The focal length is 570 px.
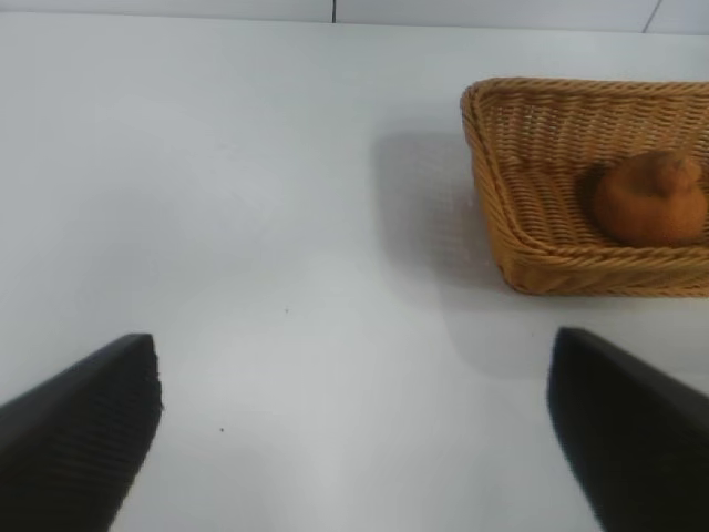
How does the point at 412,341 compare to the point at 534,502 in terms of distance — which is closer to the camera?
the point at 534,502

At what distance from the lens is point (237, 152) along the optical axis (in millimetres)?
528

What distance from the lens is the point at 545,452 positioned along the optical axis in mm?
381

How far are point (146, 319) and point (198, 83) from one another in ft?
0.908

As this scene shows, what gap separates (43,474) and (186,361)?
0.328 metres

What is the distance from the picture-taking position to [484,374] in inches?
16.23

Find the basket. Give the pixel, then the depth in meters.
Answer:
(487, 166), 0.429 meters

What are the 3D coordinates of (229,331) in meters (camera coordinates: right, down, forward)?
(-0.095, 0.058, 0.414)

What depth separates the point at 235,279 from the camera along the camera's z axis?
0.442m

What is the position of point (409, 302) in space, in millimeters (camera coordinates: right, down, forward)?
(37, 39, 444)

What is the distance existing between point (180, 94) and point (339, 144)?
0.169 meters

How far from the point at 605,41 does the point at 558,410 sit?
2.274 ft

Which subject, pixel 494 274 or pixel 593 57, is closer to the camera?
pixel 494 274

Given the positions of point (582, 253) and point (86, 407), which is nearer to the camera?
point (86, 407)

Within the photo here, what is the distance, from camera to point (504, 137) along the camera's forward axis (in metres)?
0.508

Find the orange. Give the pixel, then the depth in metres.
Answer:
(651, 200), 0.444 metres

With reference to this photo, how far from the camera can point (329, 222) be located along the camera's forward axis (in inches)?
19.12

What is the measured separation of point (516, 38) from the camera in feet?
2.252

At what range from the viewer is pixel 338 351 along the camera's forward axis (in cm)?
41.2
